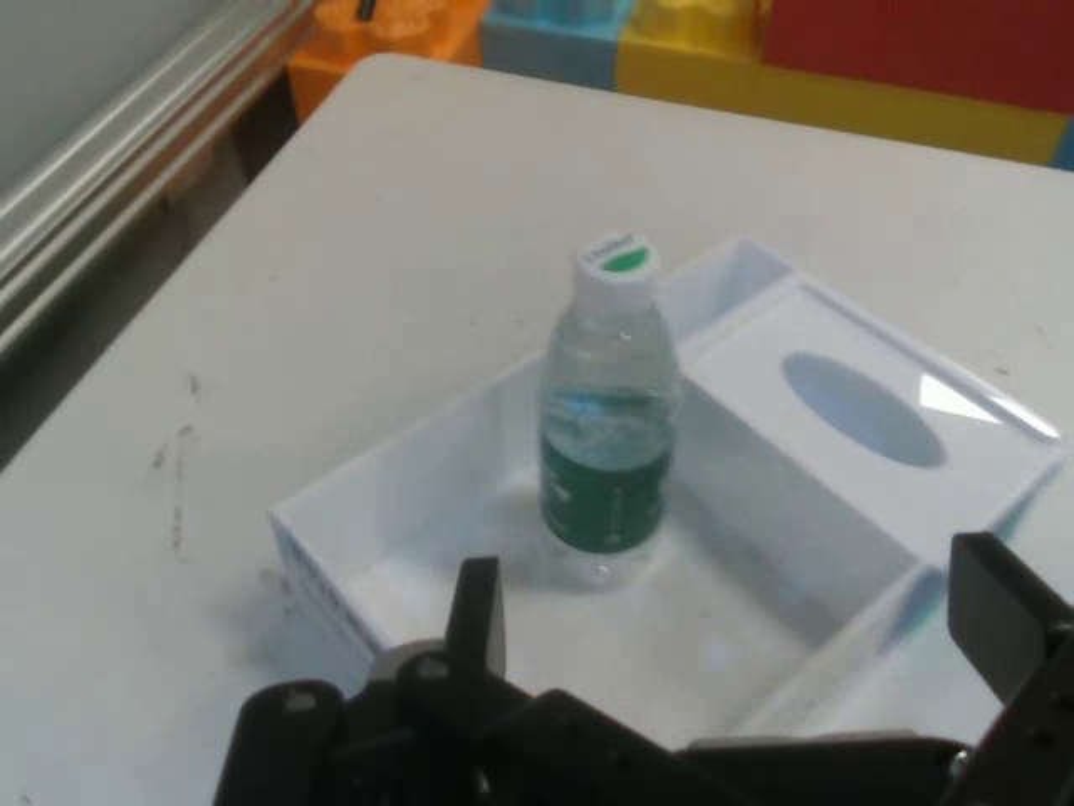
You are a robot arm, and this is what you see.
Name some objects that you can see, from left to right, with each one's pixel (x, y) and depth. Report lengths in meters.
1. orange toy block: [447, 31], 1.056 m
2. blue toy block: [566, 41], 1.087 m
3. plastic water bottle: [609, 393], 0.403 m
4. yellow toy block: [700, 52], 1.056 m
5. white storage box: [828, 462], 0.455 m
6. red toy block: [1021, 52], 0.961 m

